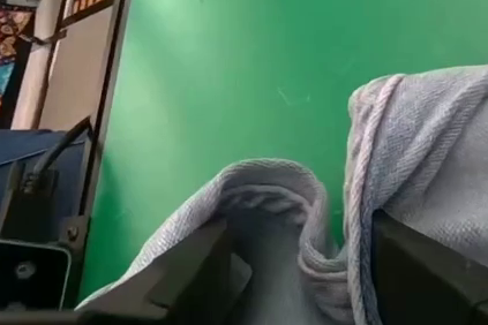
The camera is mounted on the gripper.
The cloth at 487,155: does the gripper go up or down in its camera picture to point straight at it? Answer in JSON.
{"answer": "up"}
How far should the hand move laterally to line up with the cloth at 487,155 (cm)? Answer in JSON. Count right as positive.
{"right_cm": 5.2}
